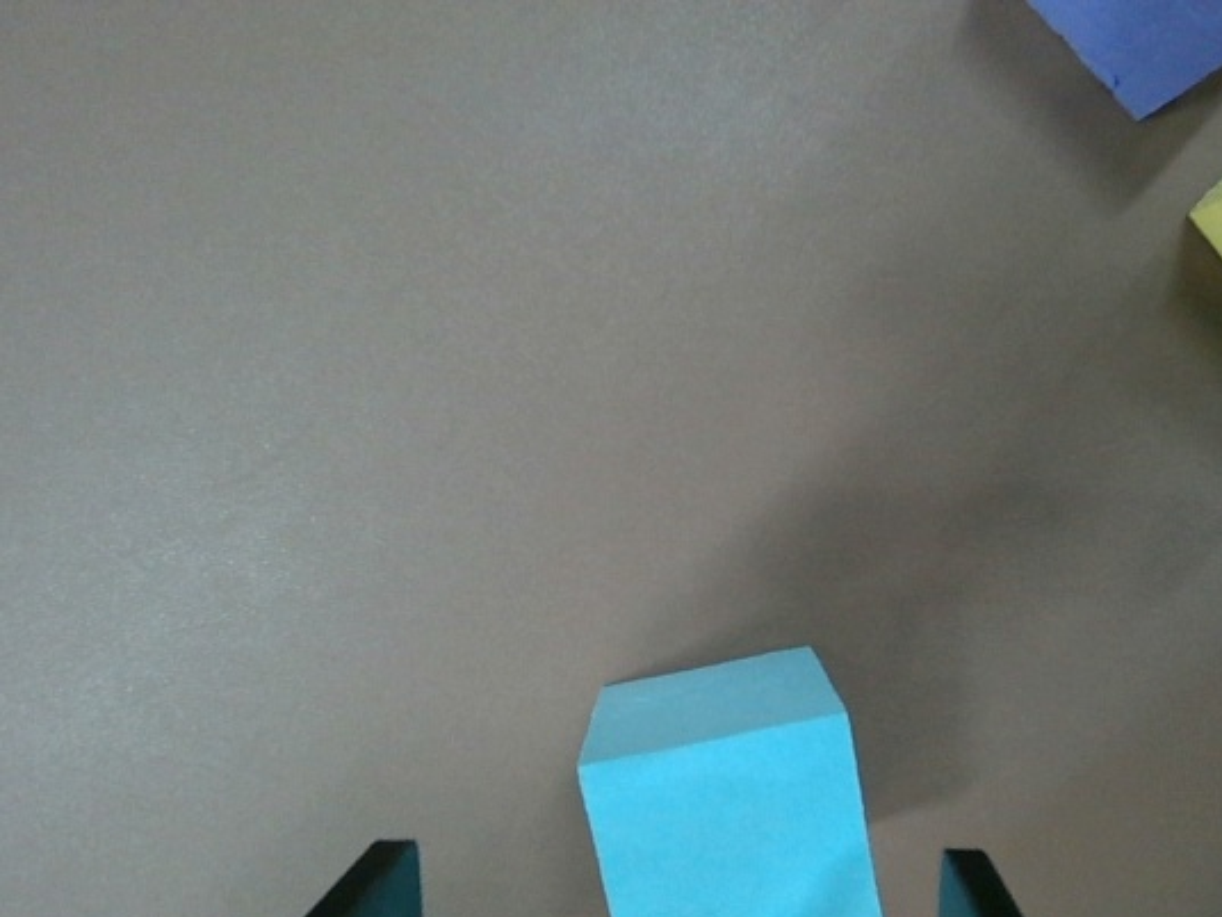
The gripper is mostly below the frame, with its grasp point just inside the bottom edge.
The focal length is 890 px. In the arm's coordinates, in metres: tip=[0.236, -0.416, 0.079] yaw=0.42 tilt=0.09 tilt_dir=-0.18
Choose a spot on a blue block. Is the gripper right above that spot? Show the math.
Blue block: at (717, 774)
Spot straight below the gripper: (679, 817)
Offset right in the picture: about 0.009 m
Offset up in the picture: about 0.009 m
Picture right, in the arm's axes = (cos(yaw), sin(yaw)) = (cos(0.42), sin(0.42)) = (0.913, 0.408)
Picture up, in the arm's axes = (-sin(yaw), cos(yaw)) = (-0.408, 0.913)
Move = offset right * picture right + offset up * picture up = 0.009 * (0.913, 0.408) + 0.009 * (-0.408, 0.913) = (0.005, 0.012) m
New position = tip + move = (0.236, -0.416) + (0.005, 0.012) = (0.241, -0.404) m
Length of the move = sqrt(0.005^2 + 0.012^2) = 0.013 m
Lined up (within 0.02 m)? 0.013 < 0.02, so yes
